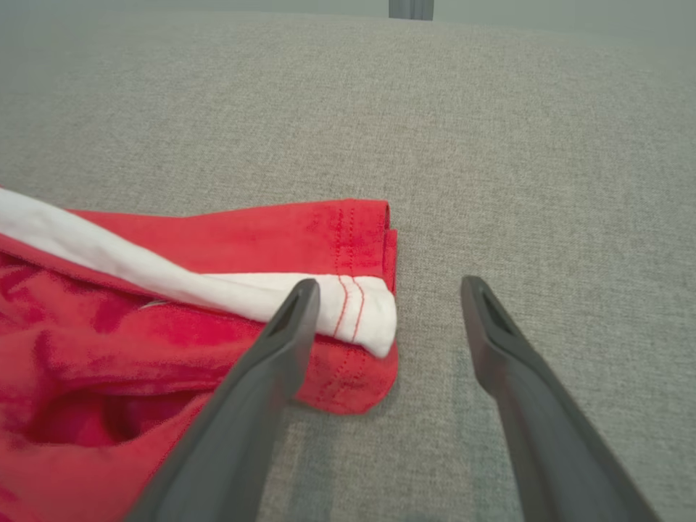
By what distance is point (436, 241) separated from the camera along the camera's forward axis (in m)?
0.16

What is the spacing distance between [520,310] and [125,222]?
179 mm

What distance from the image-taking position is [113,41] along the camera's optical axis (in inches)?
12.66

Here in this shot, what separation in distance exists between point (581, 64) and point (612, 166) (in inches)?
4.44

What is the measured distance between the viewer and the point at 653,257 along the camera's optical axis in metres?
0.15

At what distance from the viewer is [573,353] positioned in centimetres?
12.9

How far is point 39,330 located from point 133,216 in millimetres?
86

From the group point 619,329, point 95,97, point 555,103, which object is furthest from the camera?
point 95,97

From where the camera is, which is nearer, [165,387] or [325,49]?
[165,387]

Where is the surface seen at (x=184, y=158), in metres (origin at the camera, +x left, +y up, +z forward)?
(0.092, 0.058, 0.208)

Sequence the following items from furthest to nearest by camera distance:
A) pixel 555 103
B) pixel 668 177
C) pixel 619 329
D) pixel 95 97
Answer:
pixel 95 97
pixel 555 103
pixel 668 177
pixel 619 329

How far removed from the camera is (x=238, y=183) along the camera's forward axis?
0.19 meters

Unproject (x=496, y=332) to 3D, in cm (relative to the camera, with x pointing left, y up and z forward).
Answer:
(-3.5, -1.7, 8.1)

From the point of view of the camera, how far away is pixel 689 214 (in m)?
0.16

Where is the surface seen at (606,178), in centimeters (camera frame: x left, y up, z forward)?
(-13.4, 4.3, 17.2)

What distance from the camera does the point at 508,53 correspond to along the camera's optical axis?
9.94 inches

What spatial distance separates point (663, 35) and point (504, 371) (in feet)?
2.31

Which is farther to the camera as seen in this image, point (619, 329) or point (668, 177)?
point (668, 177)

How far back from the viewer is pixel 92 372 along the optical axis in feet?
0.32

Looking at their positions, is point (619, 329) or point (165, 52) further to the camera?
point (165, 52)

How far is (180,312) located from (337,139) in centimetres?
12.7

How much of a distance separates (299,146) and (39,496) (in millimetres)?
175

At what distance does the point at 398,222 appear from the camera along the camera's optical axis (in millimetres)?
168
